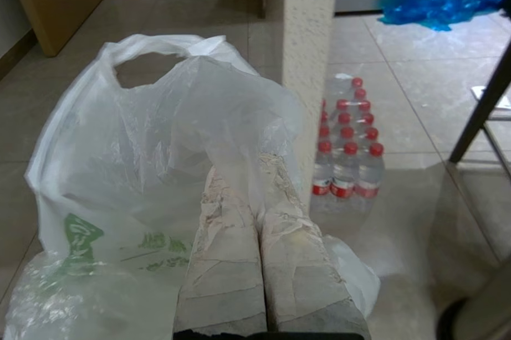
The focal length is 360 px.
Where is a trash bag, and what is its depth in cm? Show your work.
Pixel: (437, 4)
Endpoints: (383, 7), (499, 7)
Size in the image = 499 - 383 = 116 px
True size ≈ 56.7 cm
Depth = focal length × true size / size in the image = 360 × 56.7 / 116 = 176.0 cm
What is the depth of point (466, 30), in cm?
169.9
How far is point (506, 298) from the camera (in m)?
0.55
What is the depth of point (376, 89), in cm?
139.6
